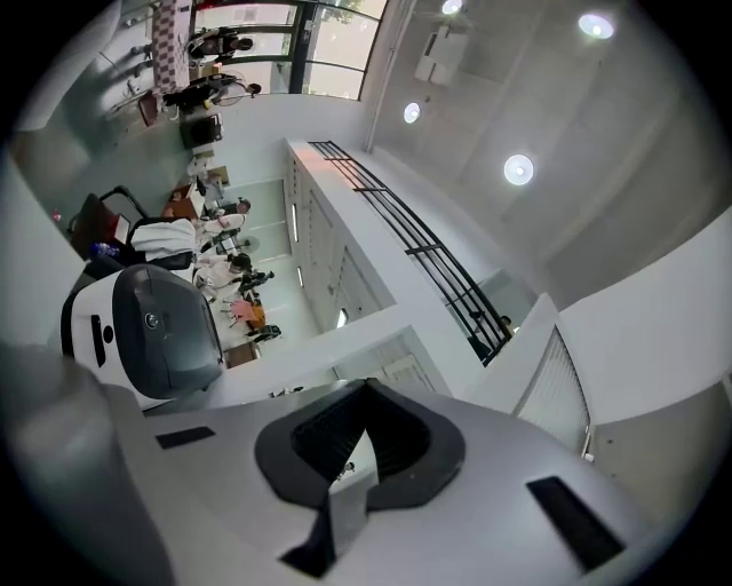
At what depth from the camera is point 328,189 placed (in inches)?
90.99

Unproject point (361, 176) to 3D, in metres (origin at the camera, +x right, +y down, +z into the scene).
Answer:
(-0.106, -2.354, 3.088)

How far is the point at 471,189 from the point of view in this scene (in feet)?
9.71

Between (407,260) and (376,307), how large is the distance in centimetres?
84.5

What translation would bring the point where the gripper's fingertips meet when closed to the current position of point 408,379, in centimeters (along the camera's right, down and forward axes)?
(51.3, 98.7, 184.8)

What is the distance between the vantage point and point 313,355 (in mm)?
1110

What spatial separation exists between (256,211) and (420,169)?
15.982 feet

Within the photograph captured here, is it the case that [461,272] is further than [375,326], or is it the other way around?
[461,272]

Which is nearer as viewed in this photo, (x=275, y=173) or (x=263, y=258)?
(x=275, y=173)

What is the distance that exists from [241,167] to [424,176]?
4815 mm

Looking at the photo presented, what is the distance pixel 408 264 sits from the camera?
1.76m

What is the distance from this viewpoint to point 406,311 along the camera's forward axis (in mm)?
1460

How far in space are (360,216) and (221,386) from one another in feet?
7.12

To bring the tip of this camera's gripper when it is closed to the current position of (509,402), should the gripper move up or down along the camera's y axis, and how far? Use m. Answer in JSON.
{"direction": "down", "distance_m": 0.562}

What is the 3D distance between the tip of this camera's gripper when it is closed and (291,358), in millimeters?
1145

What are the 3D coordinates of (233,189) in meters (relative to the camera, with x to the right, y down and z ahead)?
(-3.758, -2.951, 3.721)

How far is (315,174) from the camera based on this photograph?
99.16 inches

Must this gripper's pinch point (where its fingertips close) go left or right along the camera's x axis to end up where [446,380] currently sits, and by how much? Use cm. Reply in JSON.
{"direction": "right", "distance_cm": 63.1}

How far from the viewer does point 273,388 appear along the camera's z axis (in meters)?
0.95

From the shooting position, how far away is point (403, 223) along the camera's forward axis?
2505 millimetres

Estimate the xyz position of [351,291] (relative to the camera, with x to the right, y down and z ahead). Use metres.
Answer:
(-0.261, -0.046, 2.883)

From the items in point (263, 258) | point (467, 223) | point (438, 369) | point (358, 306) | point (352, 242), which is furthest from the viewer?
point (263, 258)

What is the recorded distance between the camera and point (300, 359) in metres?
1.07

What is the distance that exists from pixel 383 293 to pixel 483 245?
280.4cm

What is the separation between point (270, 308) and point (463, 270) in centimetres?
561.2

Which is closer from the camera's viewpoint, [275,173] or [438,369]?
[438,369]

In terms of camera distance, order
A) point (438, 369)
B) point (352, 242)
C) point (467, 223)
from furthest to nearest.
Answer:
point (467, 223), point (352, 242), point (438, 369)
